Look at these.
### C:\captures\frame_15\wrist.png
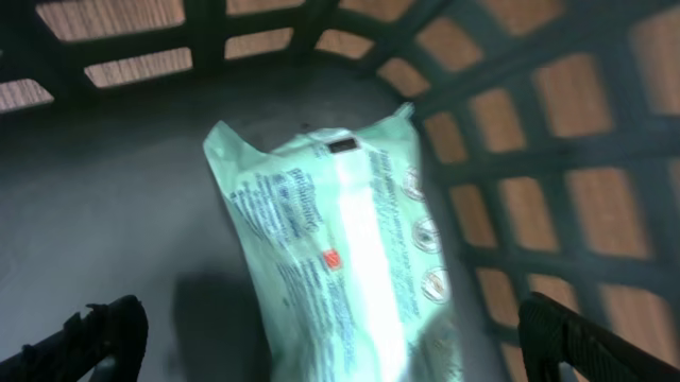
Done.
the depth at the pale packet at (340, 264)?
About 10 centimeters.
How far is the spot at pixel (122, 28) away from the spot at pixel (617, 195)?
About 12 centimeters.
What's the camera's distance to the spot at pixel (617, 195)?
About 9 centimeters.
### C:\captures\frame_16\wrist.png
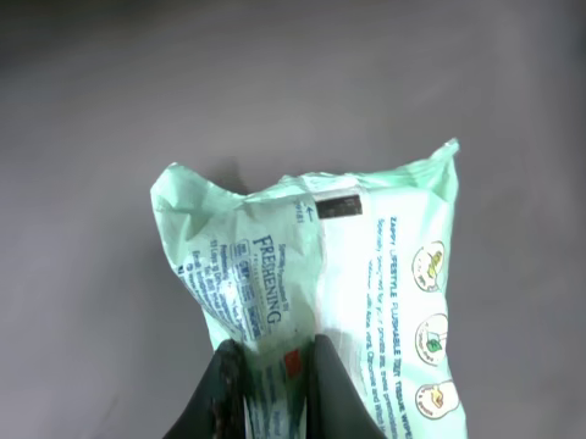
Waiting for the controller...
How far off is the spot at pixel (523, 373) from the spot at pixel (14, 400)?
About 16 centimeters.
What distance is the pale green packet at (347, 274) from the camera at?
About 10 centimeters.
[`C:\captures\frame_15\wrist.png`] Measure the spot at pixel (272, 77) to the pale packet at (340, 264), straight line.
About 7 centimeters.
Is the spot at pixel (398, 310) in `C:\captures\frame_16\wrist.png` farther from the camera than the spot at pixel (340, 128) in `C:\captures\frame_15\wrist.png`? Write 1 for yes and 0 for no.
0
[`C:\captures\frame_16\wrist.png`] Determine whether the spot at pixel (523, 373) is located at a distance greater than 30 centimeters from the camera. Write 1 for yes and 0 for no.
0
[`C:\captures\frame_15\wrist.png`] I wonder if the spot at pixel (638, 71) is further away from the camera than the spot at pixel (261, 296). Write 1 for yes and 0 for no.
0
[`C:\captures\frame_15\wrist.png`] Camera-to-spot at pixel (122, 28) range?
About 8 centimeters.
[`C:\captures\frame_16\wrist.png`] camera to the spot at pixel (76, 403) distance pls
About 11 centimeters.
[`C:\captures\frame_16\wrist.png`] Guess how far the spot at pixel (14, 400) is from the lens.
About 11 centimeters.
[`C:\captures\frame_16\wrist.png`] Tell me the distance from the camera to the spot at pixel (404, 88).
About 12 centimeters.
